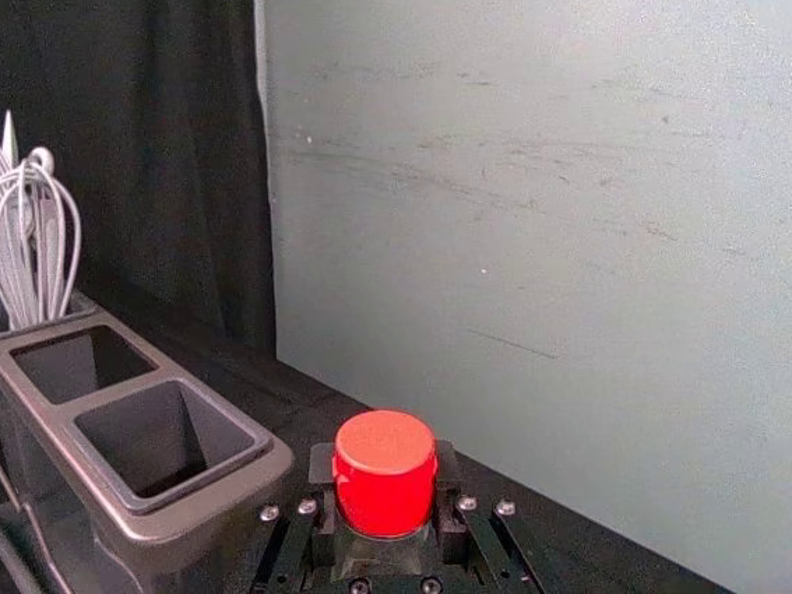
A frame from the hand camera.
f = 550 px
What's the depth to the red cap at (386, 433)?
Approx. 14.0 cm.
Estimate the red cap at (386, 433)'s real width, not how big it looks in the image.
Approx. 2.5 cm.
